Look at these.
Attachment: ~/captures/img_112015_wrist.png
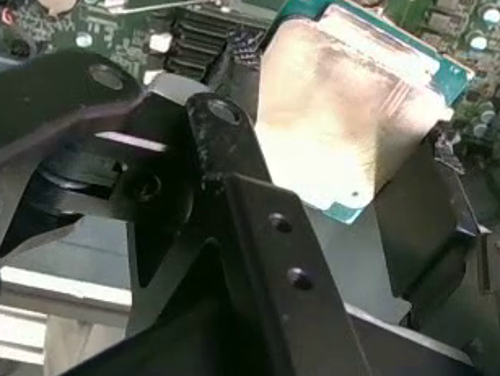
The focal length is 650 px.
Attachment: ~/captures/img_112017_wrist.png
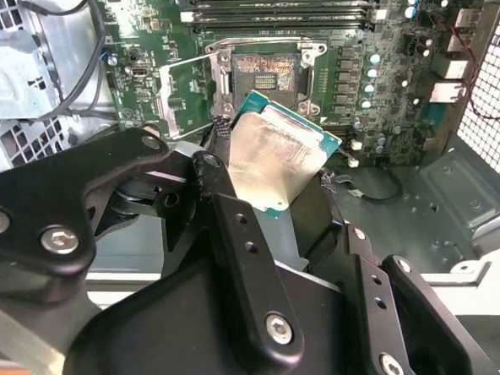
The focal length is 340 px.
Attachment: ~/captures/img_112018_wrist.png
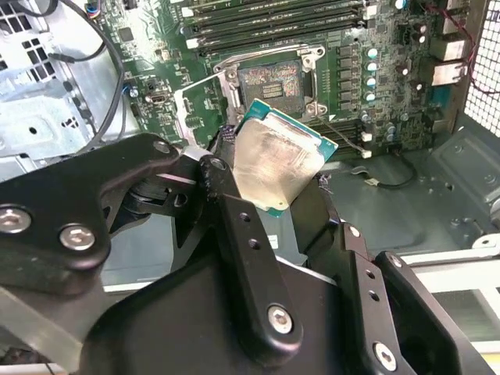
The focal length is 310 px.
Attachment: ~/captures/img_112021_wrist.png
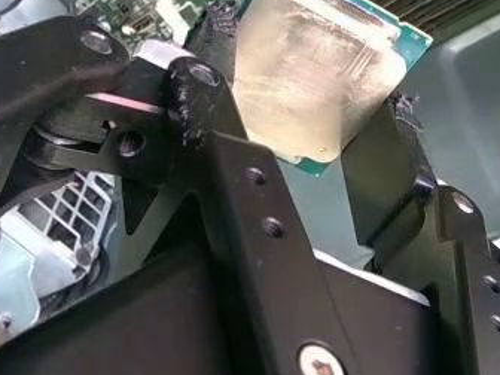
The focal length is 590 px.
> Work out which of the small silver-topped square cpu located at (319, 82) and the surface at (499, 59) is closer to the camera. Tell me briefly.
The small silver-topped square cpu located at (319, 82).
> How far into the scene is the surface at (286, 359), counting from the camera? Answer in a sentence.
Its depth is about 63 mm.
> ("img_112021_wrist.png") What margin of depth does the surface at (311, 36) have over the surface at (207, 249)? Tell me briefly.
by 55 mm
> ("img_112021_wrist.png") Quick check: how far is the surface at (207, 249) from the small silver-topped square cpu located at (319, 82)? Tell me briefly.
~75 mm
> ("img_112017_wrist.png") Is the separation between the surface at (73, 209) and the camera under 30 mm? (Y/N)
N.
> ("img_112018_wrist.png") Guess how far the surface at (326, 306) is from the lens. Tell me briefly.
About 81 mm.
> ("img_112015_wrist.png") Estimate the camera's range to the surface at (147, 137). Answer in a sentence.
It's about 106 mm away.
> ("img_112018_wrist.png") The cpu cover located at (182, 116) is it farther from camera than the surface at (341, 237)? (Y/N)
Y.
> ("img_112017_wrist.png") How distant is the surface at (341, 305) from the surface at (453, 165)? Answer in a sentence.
My estimate is 239 mm.
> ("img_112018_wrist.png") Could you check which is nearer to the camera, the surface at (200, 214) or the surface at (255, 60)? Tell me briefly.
Looks like the surface at (200, 214).
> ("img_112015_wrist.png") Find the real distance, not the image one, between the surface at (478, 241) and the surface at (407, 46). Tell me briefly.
45 mm or so.
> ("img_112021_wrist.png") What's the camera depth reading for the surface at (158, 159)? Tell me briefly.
Estimated at 110 mm.
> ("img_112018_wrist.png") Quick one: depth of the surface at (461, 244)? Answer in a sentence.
That's 221 mm.
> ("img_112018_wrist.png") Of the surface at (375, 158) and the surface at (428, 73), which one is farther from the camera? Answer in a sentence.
It would be the surface at (375, 158).
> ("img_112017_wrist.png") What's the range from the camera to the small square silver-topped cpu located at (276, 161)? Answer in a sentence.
That's 145 mm.
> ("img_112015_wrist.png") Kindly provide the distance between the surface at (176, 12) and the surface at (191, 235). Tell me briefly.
About 243 mm, straight-line.
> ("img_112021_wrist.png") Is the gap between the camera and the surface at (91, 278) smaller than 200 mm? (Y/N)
N.
